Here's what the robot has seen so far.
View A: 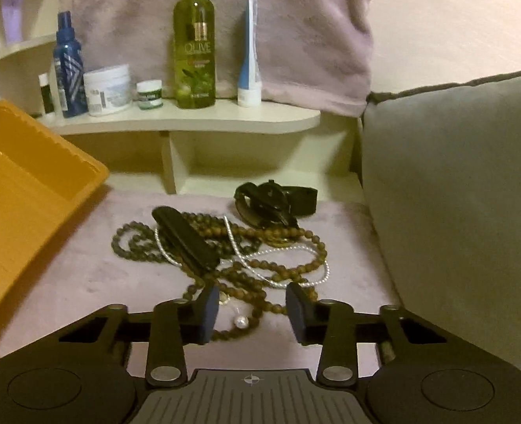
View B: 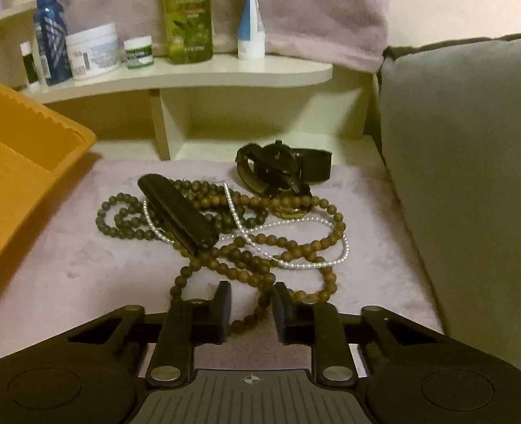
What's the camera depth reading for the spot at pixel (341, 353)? 62 millimetres
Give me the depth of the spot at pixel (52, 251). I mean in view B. 193 millimetres
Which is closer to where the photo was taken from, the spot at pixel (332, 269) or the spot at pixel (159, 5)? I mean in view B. The spot at pixel (332, 269)
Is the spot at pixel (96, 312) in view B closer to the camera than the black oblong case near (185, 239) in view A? Yes
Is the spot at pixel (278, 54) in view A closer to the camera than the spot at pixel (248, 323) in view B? No
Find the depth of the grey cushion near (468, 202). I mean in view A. 154 millimetres
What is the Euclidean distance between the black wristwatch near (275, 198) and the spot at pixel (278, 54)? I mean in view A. 168 millimetres
